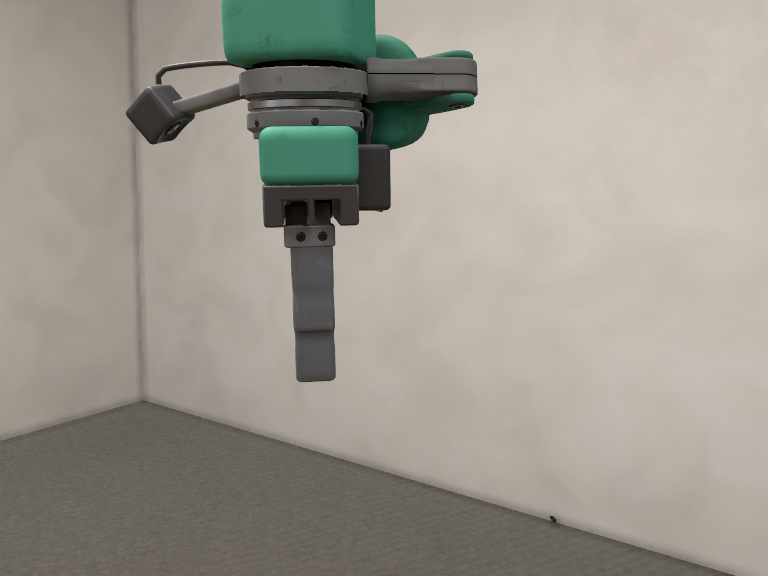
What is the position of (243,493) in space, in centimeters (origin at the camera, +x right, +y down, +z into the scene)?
(-53.1, 77.7, 258.7)

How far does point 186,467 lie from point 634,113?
2154 mm

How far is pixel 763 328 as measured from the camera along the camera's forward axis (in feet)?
6.510

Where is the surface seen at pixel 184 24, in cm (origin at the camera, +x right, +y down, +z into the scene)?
(-93.0, -122.9, 319.0)

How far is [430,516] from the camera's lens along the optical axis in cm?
243.7

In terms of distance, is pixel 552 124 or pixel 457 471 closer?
pixel 552 124

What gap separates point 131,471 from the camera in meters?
2.763

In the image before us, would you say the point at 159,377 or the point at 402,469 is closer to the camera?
the point at 402,469

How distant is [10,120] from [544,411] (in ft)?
8.294

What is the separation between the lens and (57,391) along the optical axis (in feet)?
10.700

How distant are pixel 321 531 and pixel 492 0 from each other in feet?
6.225

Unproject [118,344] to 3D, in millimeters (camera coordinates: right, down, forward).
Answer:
(-1364, 290, 3515)

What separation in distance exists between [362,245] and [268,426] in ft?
3.327

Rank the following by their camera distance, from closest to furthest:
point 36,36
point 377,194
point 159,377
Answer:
point 377,194, point 36,36, point 159,377

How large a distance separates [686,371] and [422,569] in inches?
40.02

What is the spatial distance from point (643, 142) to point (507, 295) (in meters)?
0.675

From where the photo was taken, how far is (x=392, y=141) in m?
0.398

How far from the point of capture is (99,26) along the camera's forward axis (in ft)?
10.685

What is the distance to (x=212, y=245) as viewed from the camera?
324.5 centimetres

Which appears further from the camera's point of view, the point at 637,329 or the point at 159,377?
the point at 159,377

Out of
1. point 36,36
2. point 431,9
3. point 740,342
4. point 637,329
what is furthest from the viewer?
point 36,36

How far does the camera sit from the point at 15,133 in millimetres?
2981

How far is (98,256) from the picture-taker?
132.72 inches
